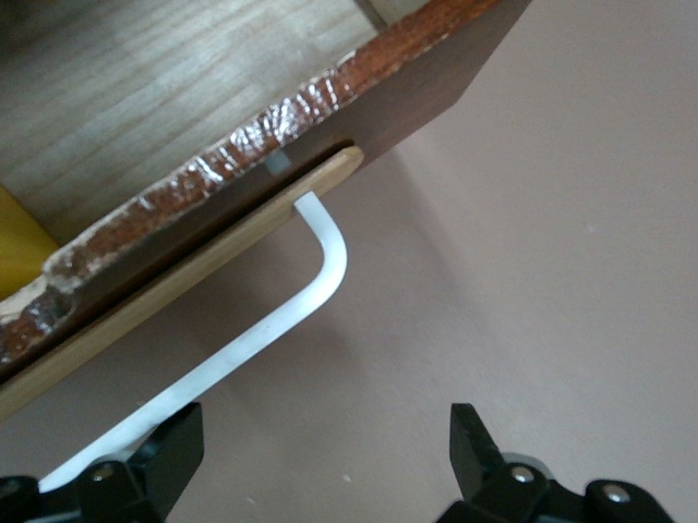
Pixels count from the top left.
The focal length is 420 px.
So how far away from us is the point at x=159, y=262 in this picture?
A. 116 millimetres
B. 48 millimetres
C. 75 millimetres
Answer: A
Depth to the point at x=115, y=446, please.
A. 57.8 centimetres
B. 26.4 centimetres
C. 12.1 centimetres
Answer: C
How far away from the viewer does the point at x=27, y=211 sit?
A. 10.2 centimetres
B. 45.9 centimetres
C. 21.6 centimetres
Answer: C
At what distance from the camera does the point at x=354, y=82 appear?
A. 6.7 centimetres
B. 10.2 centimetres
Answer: B
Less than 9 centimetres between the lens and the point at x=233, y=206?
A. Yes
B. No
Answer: B
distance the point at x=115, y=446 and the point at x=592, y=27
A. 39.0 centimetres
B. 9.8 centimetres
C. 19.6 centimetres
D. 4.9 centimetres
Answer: A
